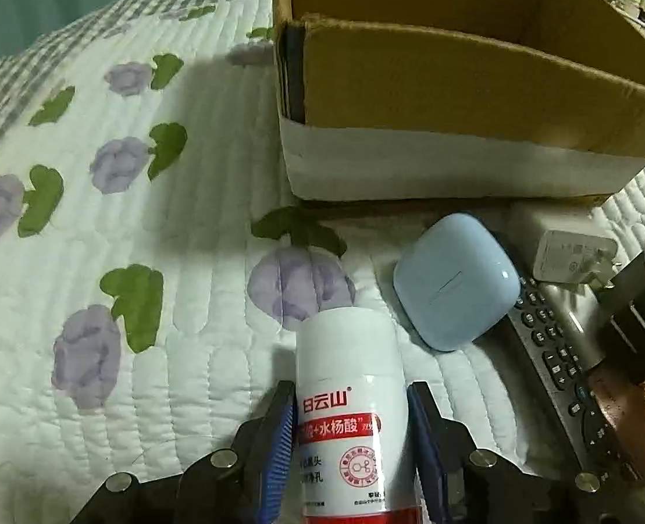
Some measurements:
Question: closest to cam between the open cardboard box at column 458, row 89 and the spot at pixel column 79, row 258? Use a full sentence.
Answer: For the open cardboard box at column 458, row 89 versus the spot at pixel column 79, row 258, closer to the camera is the open cardboard box at column 458, row 89.

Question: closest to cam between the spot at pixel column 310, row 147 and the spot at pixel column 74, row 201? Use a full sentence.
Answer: For the spot at pixel column 310, row 147 versus the spot at pixel column 74, row 201, closer to the camera is the spot at pixel column 310, row 147.

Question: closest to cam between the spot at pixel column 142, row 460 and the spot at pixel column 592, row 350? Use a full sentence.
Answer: For the spot at pixel column 142, row 460 versus the spot at pixel column 592, row 350, closer to the camera is the spot at pixel column 142, row 460.

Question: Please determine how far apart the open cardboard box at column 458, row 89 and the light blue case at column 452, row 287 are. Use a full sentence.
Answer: The direct distance between the open cardboard box at column 458, row 89 and the light blue case at column 452, row 287 works out to 7.2 centimeters.

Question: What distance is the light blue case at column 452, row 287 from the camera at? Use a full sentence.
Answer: The distance between the camera and the light blue case at column 452, row 287 comes out to 12.9 centimeters.

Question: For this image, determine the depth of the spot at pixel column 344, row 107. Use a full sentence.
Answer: The distance between the lens and the spot at pixel column 344, row 107 is 10.8 centimeters.

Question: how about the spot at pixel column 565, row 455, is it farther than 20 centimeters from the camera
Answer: no

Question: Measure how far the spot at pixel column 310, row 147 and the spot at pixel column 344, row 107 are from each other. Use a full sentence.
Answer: The Euclidean distance from the spot at pixel column 310, row 147 to the spot at pixel column 344, row 107 measures 2.2 centimeters.

